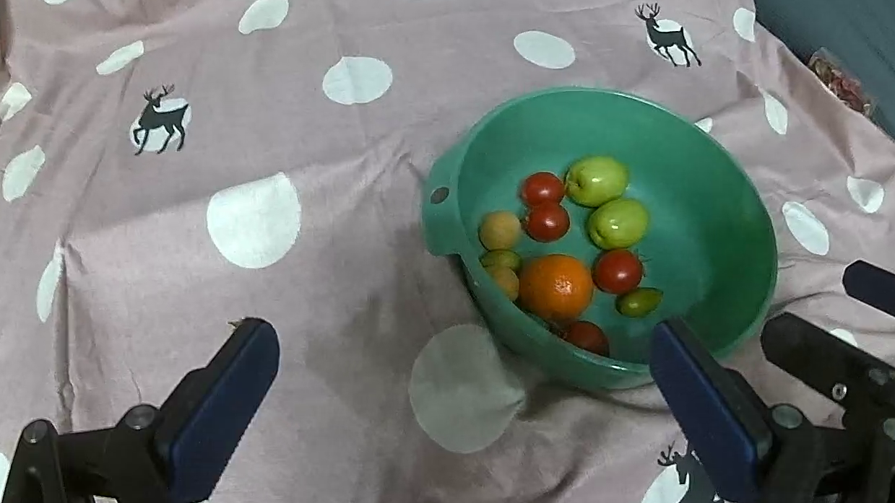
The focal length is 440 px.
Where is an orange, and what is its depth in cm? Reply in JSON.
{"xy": [553, 283], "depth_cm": 24.7}
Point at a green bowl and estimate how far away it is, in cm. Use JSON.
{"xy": [706, 250], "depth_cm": 29.2}
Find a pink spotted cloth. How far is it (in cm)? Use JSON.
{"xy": [332, 2], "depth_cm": 46.4}
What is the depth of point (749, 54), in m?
0.54
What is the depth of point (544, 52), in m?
0.45
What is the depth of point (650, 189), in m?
0.33
